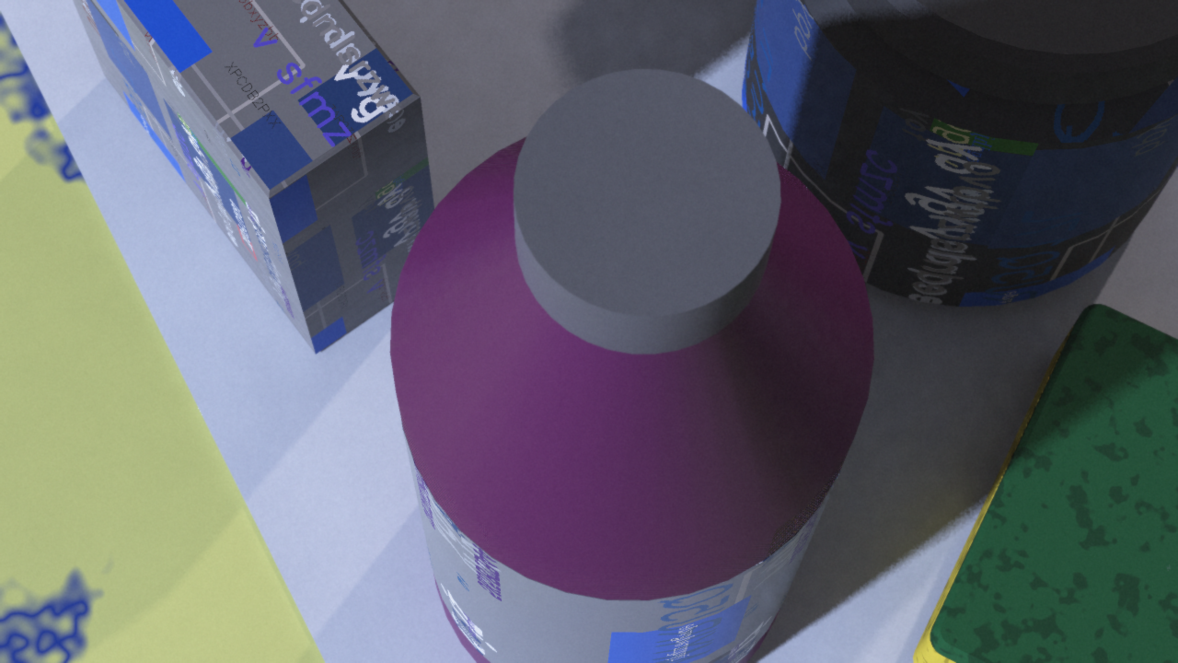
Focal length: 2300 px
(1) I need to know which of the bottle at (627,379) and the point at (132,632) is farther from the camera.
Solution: the point at (132,632)
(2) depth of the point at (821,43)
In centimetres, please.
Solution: 36.2 centimeters
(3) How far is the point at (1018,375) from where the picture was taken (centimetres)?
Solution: 42.4 centimeters
